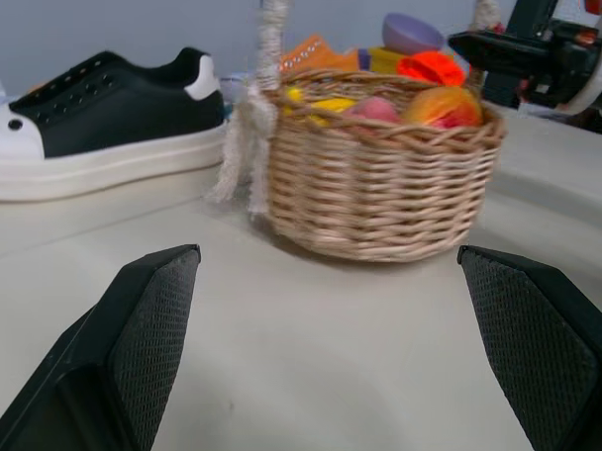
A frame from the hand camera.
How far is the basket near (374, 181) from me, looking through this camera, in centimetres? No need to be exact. Depth: 25 cm.
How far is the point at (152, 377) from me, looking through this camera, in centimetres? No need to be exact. Depth: 7 cm.
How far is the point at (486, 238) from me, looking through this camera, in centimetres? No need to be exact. Depth: 35 cm.
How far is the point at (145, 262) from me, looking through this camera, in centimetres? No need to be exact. Depth: 8 cm.
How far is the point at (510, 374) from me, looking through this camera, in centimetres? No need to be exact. Depth: 8 cm.
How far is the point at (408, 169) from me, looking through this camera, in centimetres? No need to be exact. Depth: 25 cm.
